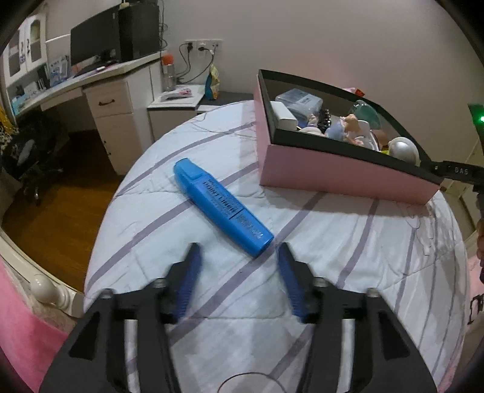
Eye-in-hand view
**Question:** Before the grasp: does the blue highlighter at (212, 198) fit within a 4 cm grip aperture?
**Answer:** yes

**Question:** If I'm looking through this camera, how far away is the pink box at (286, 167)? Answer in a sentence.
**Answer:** The estimated depth of the pink box at (286, 167) from the camera is 15.2 cm.

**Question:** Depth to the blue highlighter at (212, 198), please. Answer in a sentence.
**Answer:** The blue highlighter at (212, 198) appears at a camera distance of 13.2 cm.

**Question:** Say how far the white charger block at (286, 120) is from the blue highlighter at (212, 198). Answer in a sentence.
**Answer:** As the crow flies, the white charger block at (286, 120) to the blue highlighter at (212, 198) is 11.5 cm.

